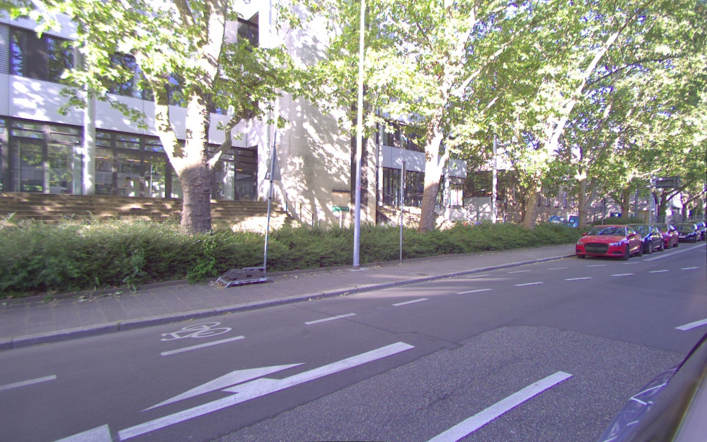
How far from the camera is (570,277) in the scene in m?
9.68

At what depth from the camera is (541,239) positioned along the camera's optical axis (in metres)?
19.0

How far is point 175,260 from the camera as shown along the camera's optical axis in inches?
301

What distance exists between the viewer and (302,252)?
1002 centimetres

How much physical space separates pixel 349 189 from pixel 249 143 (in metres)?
6.62

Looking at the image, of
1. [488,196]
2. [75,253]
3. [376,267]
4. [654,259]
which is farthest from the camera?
[488,196]

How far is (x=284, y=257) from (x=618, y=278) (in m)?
8.74

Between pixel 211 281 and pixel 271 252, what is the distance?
1.63 metres

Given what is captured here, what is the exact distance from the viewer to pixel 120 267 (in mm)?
6971

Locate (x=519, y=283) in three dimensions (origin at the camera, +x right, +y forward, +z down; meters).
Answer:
(4.13, 8.83, 1.55)

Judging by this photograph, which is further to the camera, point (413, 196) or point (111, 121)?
point (413, 196)

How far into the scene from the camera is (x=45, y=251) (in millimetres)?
6136

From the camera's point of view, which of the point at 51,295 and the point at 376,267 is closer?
the point at 51,295

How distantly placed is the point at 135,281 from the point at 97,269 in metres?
0.68

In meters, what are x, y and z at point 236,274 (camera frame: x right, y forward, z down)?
(-2.39, 7.77, 1.18)

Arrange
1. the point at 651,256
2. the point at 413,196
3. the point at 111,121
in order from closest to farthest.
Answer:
the point at 651,256 → the point at 111,121 → the point at 413,196

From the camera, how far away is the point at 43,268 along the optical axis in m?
6.24

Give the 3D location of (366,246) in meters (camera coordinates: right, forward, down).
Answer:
(0.56, 11.64, 0.90)

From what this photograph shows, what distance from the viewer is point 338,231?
1248 cm

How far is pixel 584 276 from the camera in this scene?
9.86 metres

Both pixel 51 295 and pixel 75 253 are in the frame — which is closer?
pixel 51 295

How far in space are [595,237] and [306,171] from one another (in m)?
13.5

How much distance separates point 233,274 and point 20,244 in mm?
3624
